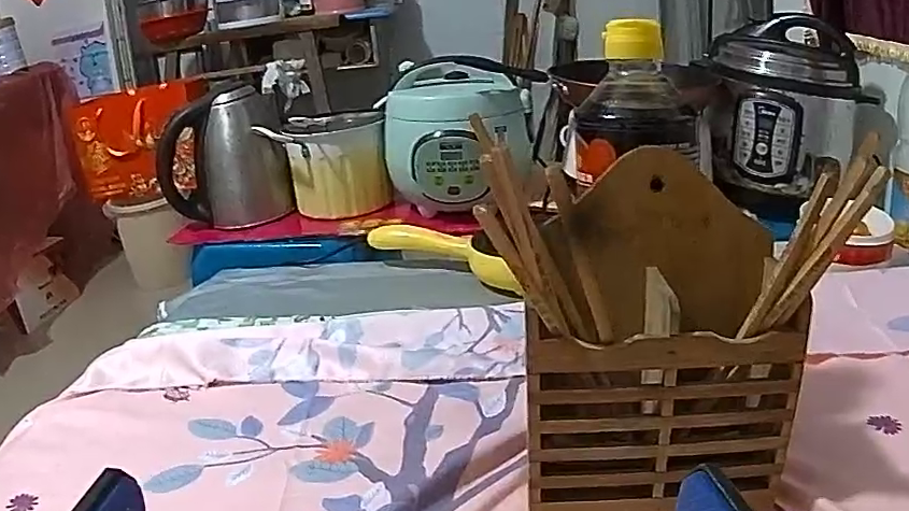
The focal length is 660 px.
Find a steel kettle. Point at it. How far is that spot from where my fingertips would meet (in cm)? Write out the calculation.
Where the fingertips would meet: at (412, 460), depth ≈ 13.1 cm
Steel kettle: at (239, 170), depth ≈ 99.2 cm
Ahead = object depth - fingertip depth = 99.2 - 13.1 = 86.1 cm
Right of the fingertips ≈ -26.9 cm
Down from the fingertips ≈ -21.7 cm
Straight-line distance = √(ahead² + right² + down²) = √(86.1² + (-26.9)² + (-21.7)²) = 92.8 cm
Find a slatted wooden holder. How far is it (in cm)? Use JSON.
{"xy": [615, 446], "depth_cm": 31.6}
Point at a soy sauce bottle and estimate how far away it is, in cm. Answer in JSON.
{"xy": [634, 107], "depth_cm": 33.7}
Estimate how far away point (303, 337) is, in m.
0.586
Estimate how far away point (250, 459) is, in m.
0.427
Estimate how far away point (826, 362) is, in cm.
45.7
